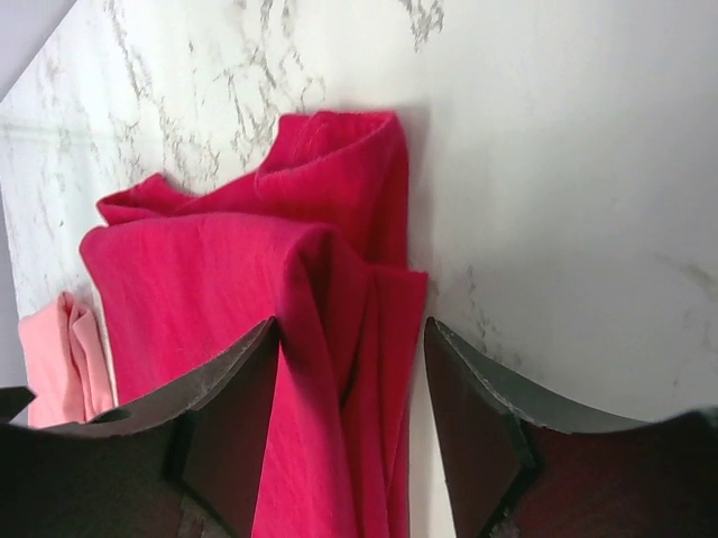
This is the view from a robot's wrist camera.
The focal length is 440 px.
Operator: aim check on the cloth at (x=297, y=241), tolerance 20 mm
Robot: No.
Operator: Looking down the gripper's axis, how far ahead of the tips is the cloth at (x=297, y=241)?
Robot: Approximately 1.2 cm.
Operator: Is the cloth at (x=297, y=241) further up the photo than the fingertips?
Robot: Yes.
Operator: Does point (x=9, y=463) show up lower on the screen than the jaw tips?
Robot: Yes.
